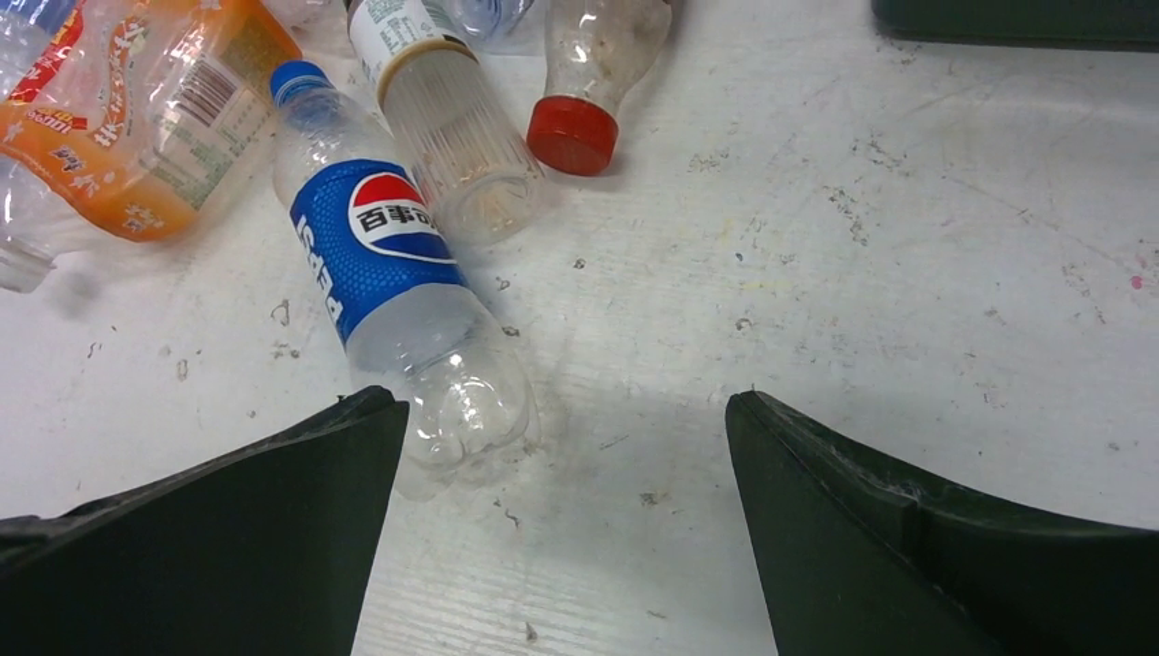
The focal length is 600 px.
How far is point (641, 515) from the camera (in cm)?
23.5
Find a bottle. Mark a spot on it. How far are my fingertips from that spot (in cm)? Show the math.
Where the fingertips would meet: at (563, 400), depth ≈ 14.9 cm
Bottle: at (420, 335), depth ≈ 22.0 cm
Ahead = object depth - fingertip depth = 22.0 - 14.9 = 7.1 cm
Right of the fingertips ≈ -5.5 cm
Down from the fingertips ≈ -1.5 cm
Distance = √(ahead² + right² + down²) = √(7.1² + (-5.5)² + (-1.5)²) = 9.1 cm
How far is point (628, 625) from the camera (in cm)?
22.3
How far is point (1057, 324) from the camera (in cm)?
22.7
